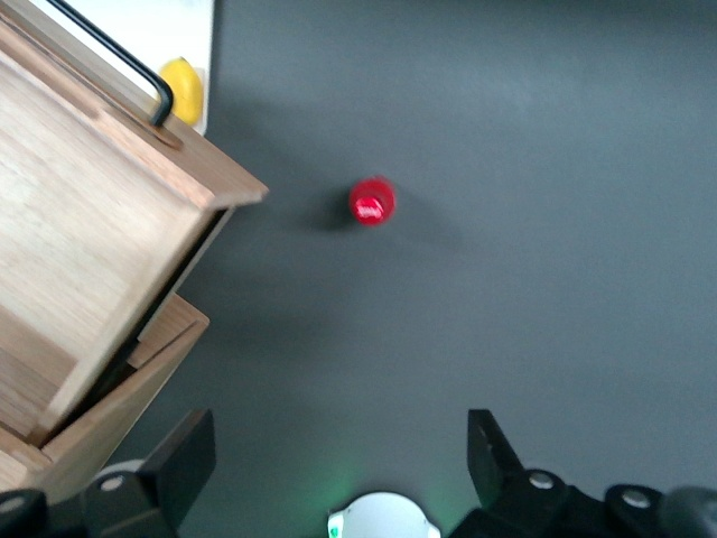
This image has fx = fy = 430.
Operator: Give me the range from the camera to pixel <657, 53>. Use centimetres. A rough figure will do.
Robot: It's roughly 53 cm from the lens.
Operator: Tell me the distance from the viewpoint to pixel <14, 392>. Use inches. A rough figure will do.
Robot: The depth is 15 in.
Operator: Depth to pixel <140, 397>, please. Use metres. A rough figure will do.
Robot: About 0.54 m from the camera.
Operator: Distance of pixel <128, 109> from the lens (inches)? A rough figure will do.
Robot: It's about 12 in away.
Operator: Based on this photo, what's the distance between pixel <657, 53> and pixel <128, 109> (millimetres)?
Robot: About 599 mm, straight-line.
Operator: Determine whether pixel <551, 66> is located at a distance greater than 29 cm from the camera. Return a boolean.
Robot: True
